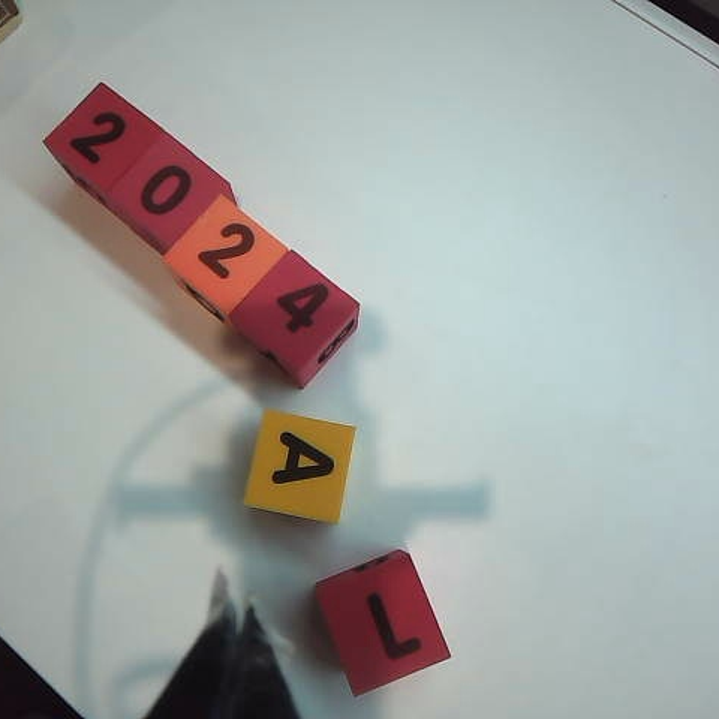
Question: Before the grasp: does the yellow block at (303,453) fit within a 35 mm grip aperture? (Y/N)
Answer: N

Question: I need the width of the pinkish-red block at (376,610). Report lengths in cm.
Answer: 4.9 cm

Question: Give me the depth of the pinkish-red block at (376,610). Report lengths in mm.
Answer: 331 mm

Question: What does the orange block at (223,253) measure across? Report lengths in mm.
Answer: 50 mm

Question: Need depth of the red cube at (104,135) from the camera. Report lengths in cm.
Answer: 39.3 cm

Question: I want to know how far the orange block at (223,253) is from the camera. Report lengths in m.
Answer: 0.374 m

